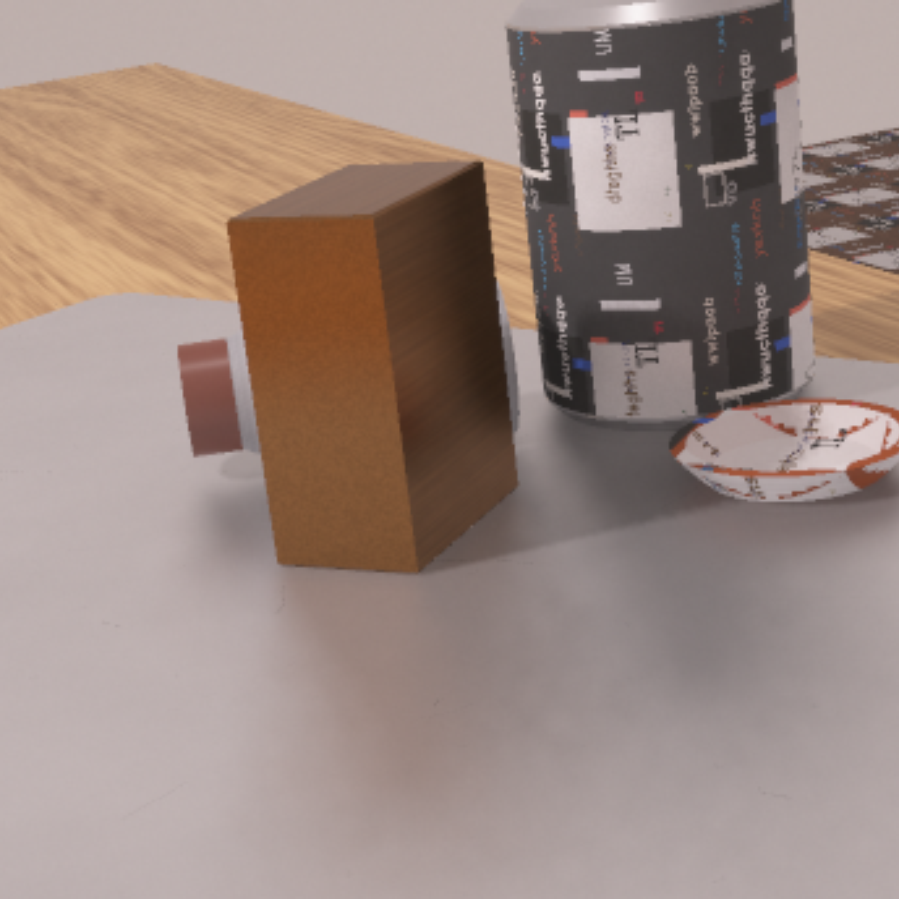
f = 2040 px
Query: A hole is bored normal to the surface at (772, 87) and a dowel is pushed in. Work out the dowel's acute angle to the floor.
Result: 0 degrees
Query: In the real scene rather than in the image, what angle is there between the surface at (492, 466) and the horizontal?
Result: 90 degrees
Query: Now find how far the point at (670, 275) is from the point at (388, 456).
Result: 10.8 centimeters
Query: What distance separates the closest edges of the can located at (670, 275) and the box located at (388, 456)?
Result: 4.3 centimeters
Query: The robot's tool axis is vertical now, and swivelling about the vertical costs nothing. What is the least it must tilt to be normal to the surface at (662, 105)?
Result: 90 degrees
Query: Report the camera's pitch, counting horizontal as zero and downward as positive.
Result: 18 degrees
